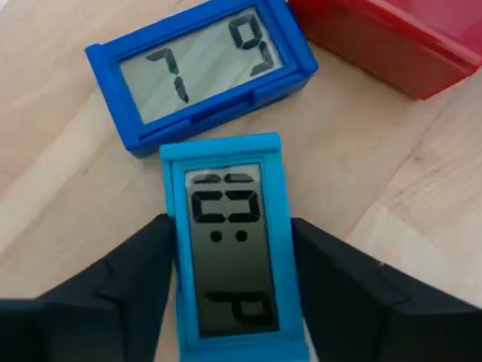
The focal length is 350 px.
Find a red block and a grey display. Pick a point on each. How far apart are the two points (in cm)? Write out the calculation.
Red block: at (413, 25), depth: about 9.1 cm
Grey display: at (232, 275), depth: about 9.4 cm
Offset across the image: about 8.1 cm
Depth offset = 9.4 - 9.1 = 0.3 cm
Distance = sqrt(offset across the image^2 + depth offset^2) = sqrt(8.1^2 + 0.3^2) = 8.1 cm
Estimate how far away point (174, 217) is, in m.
0.10
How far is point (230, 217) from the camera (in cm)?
9.6
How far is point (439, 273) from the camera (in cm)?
10.3
